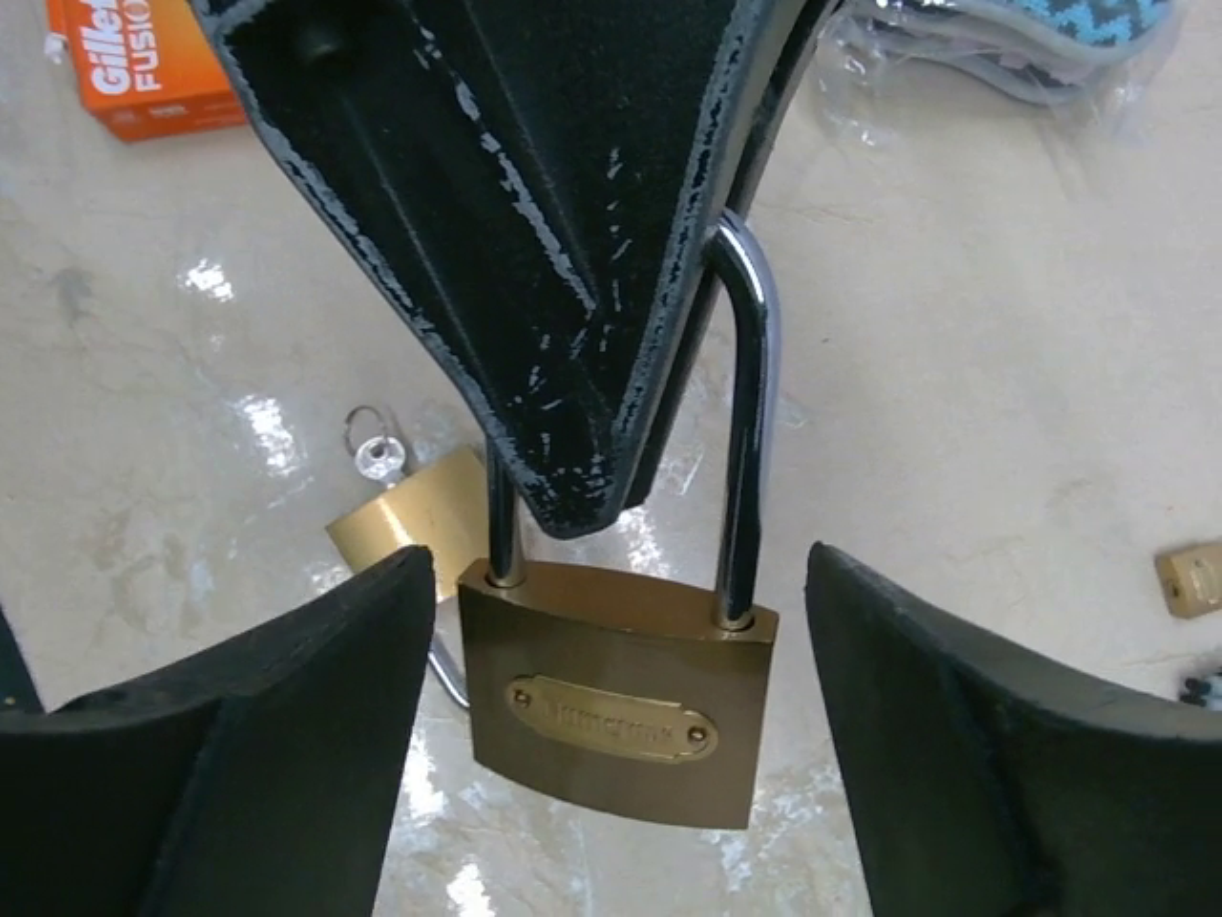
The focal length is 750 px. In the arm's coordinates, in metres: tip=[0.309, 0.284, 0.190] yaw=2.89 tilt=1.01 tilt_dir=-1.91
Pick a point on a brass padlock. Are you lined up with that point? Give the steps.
Brass padlock: pixel (621, 698)
Where the gripper would land if it went straight down: (618, 560)
Offset right in the image ≈ -0.002 m
Offset up in the image ≈ -0.023 m
Image right, in the arm's axes = (cos(yaw), sin(yaw)) = (cos(2.89), sin(2.89)) = (-0.969, 0.249)
Image up, in the arm's axes = (-sin(yaw), cos(yaw)) = (-0.249, -0.969)
Move = offset right * image right + offset up * image up = -0.002 * (-0.969, 0.249) + (-0.023) * (-0.249, -0.969) = (0.008, 0.022) m
Target = tip + move = (0.309, 0.284) + (0.008, 0.022) = (0.317, 0.306) m
Distance to move = sqrt(0.008^2 + 0.022^2) = 0.023 m
Lined up (within 0.02 m)? 0.023 >= 0.02, so no
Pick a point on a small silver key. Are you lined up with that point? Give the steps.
Small silver key: pixel (377, 453)
Where the gripper would land if it went straight down: (618, 560)
Offset right in the image ≈ -0.082 m
Offset up in the image ≈ 0.045 m
Image right, in the arm's axes = (cos(yaw), sin(yaw)) = (cos(2.89), sin(2.89)) = (-0.969, 0.249)
Image up, in the arm's axes = (-sin(yaw), cos(yaw)) = (-0.249, -0.969)
Move = offset right * image right + offset up * image up = -0.082 * (-0.969, 0.249) + 0.045 * (-0.249, -0.969) = (0.068, -0.064) m
Target = tip + move = (0.309, 0.284) + (0.068, -0.064) = (0.377, 0.220) m
Distance to move = sqrt(0.068^2 + (-0.064)^2) = 0.093 m
Lined up (within 0.02 m)? 0.093 >= 0.02, so no
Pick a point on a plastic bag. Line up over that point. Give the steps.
Plastic bag: pixel (1012, 48)
Where the gripper would land if it went straight down: (618, 560)
Offset right in the image ≈ 0.189 m
Offset up in the image ≈ 0.223 m
Image right, in the arm's axes = (cos(yaw), sin(yaw)) = (cos(2.89), sin(2.89)) = (-0.969, 0.249)
Image up, in the arm's axes = (-sin(yaw), cos(yaw)) = (-0.249, -0.969)
Move = offset right * image right + offset up * image up = 0.189 * (-0.969, 0.249) + 0.223 * (-0.249, -0.969) = (-0.239, -0.169) m
Target = tip + move = (0.309, 0.284) + (-0.239, -0.169) = (0.070, 0.115) m
Distance to move = sqrt((-0.239)^2 + (-0.169)^2) = 0.293 m
Already lined up (within 0.02 m)? 0.293 >= 0.02, so no
